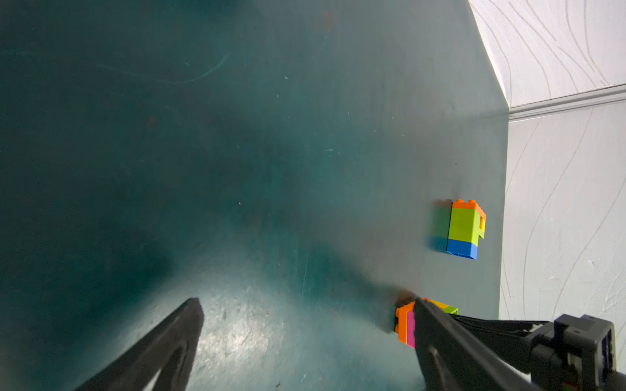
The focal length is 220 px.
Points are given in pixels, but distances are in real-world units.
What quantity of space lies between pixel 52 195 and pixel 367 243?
0.201m

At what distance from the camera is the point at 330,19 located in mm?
174

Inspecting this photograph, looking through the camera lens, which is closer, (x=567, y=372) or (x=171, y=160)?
(x=171, y=160)

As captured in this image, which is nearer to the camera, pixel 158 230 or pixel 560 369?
pixel 158 230

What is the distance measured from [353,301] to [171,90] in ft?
0.637

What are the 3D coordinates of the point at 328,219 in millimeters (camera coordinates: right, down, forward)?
(15, 22, 174)

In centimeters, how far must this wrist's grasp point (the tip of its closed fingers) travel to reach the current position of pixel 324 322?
9.0

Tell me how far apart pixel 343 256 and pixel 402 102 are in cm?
17.5

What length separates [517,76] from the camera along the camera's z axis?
1.795 ft

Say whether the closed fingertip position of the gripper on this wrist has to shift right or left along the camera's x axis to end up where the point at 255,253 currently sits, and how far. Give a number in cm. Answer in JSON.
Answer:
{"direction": "left", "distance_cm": 3.4}

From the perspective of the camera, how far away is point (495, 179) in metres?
0.532

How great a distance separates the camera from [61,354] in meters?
0.083

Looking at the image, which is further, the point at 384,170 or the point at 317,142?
the point at 384,170

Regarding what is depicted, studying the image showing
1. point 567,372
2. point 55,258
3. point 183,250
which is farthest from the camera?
point 567,372

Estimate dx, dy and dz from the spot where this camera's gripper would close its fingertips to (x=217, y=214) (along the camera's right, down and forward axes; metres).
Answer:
(-0.050, -0.038, 0.025)

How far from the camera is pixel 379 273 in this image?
218 mm

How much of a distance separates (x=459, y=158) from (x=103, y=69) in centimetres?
43.4

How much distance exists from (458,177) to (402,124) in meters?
0.195

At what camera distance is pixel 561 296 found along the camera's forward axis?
521 mm

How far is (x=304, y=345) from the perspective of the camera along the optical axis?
159mm

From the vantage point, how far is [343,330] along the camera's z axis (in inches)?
7.30

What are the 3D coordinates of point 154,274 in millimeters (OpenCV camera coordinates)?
(-73, 37, 102)

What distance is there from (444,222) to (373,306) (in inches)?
7.45

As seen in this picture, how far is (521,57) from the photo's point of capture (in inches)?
19.51

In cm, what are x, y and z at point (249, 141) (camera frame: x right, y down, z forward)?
(-3.6, -2.7, 13.1)

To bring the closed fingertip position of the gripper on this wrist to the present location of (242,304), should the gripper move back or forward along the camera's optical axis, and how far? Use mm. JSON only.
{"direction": "forward", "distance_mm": 34}

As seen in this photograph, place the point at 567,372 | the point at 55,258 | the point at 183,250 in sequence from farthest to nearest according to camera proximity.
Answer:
the point at 567,372 > the point at 183,250 > the point at 55,258
